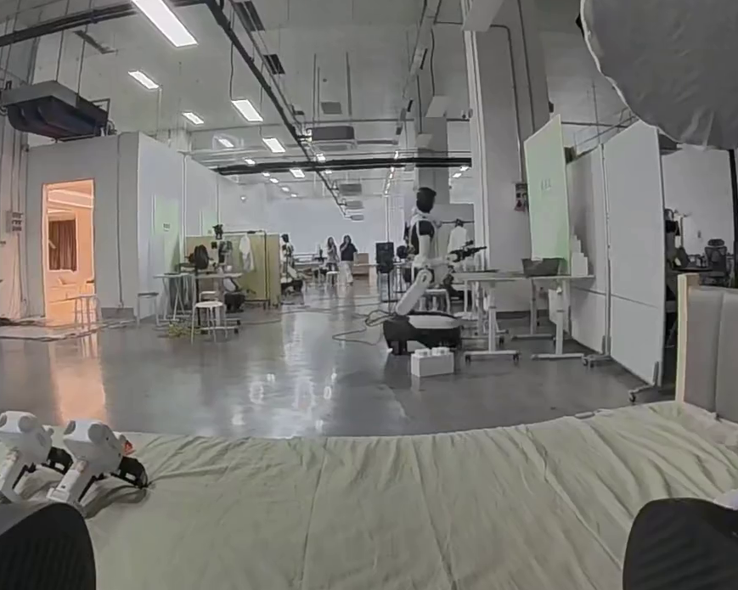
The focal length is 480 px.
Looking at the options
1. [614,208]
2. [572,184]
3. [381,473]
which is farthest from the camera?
[572,184]

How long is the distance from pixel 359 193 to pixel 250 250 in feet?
6.678

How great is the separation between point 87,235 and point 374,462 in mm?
7419

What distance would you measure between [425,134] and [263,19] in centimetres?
338.2

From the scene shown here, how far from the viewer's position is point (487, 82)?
236.12 inches

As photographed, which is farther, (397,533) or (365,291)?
(365,291)

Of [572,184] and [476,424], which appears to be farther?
[572,184]

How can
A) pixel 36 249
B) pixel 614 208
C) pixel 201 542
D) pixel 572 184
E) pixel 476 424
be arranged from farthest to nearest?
pixel 36 249, pixel 572 184, pixel 614 208, pixel 476 424, pixel 201 542

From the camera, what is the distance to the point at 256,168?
7536 mm

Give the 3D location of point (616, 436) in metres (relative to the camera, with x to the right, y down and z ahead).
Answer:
(0.621, 0.362, 1.081)

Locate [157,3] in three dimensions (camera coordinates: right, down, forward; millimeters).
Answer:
(-2000, -2731, 3705)

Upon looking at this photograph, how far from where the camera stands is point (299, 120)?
8137 mm

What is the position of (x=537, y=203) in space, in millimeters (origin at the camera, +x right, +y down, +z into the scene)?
(1674, -898, 4541)

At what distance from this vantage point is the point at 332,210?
793.0 cm

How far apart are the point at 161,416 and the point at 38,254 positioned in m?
5.366

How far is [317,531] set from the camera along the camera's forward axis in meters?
0.773

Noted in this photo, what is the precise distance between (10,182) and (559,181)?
770.5cm

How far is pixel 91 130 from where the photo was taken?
21.298 feet

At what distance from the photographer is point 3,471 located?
2.523 ft

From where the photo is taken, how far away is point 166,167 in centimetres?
727.5

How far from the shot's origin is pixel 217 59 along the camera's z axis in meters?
7.003

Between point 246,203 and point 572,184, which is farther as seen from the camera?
point 246,203

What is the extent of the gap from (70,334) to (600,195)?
20.777 feet
